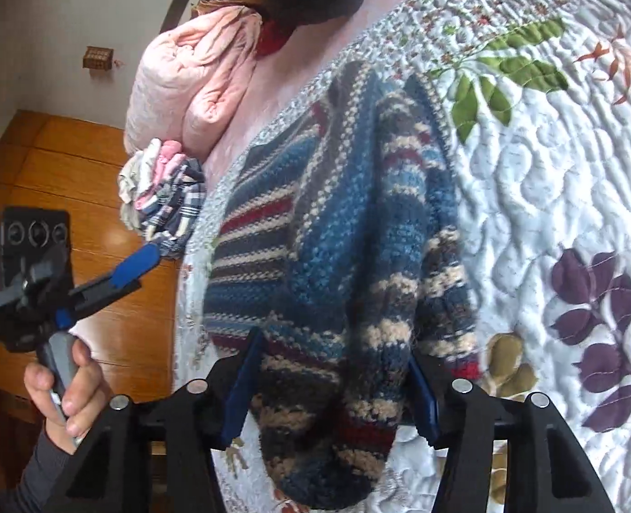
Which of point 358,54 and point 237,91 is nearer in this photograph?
point 358,54

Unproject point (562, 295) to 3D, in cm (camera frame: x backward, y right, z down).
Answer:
(-8.9, 11.2, 1.8)

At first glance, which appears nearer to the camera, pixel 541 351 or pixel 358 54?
pixel 541 351

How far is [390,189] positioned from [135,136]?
106.7 centimetres

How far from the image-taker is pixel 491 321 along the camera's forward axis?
0.119 meters

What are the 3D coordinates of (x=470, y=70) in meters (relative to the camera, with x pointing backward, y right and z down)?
(-0.143, 0.108, -0.133)

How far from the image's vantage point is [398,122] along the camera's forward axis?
0.419 feet

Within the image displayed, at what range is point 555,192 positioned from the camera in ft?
0.319

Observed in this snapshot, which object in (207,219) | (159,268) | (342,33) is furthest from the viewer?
(159,268)

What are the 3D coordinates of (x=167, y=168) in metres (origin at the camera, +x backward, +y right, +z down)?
(-0.836, -0.514, -0.302)

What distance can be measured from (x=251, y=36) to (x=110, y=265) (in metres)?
1.815

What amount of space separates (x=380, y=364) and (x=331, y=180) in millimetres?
78

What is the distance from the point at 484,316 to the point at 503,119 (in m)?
0.115

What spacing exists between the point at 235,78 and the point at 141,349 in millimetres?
1853

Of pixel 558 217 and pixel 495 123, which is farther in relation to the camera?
pixel 495 123

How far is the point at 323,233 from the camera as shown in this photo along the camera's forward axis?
0.112 m

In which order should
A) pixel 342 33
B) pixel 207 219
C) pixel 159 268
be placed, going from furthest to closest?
pixel 159 268 → pixel 207 219 → pixel 342 33

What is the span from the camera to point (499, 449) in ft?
0.301

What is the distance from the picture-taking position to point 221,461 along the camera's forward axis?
361 mm

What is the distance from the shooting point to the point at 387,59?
0.224 meters

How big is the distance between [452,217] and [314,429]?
0.112m

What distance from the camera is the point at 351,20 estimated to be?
1.029 ft

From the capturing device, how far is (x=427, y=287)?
11.4 centimetres
